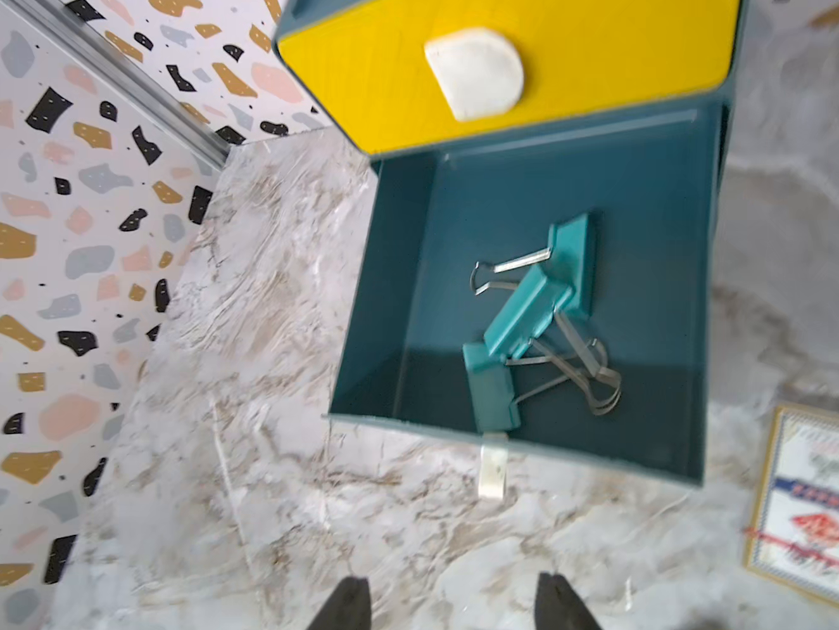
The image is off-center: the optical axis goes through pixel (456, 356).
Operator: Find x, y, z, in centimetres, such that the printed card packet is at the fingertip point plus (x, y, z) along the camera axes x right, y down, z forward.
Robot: (19.2, 2.4, 12.2)
